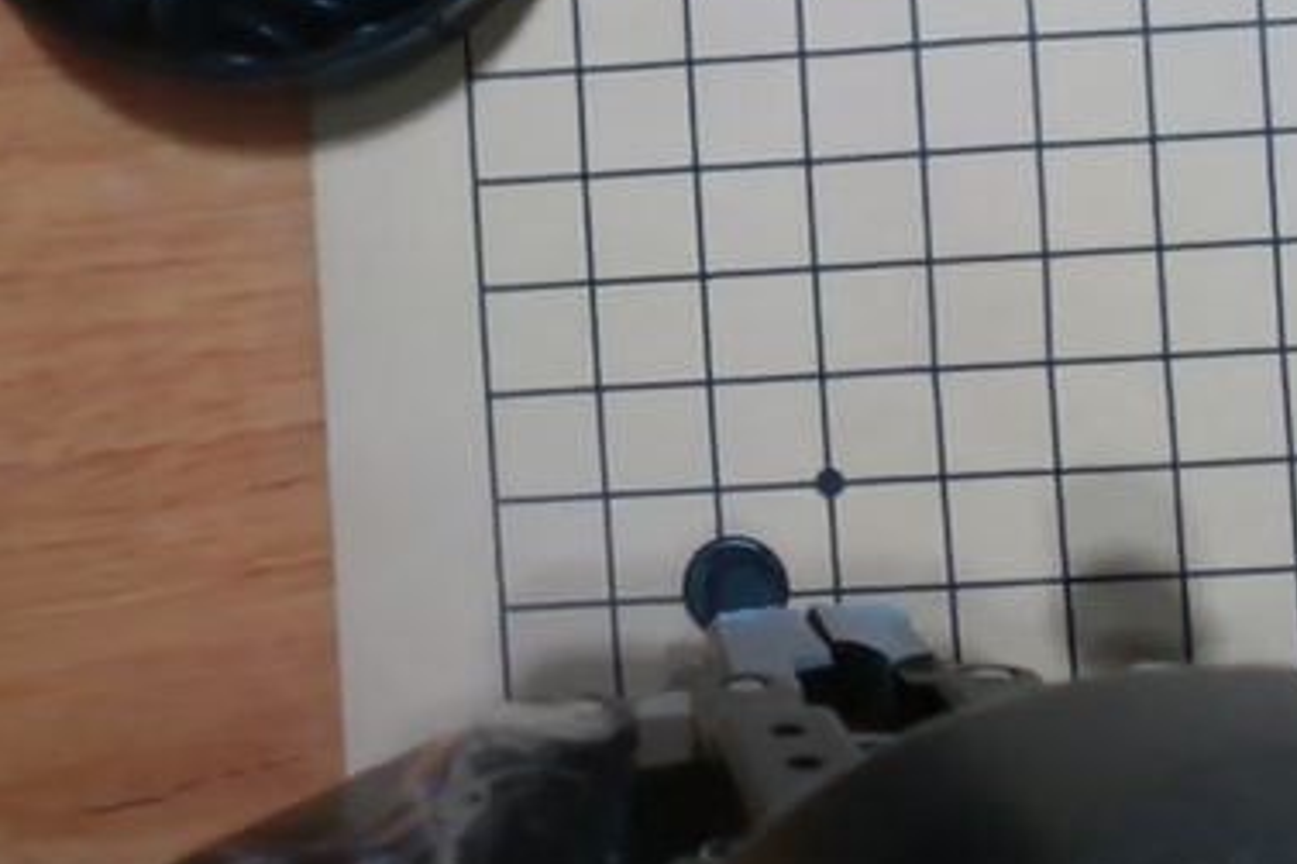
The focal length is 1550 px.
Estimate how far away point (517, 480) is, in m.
0.33
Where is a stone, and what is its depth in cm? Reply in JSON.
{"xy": [731, 583], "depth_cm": 32.6}
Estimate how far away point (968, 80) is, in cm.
32.7
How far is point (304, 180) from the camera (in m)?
0.34
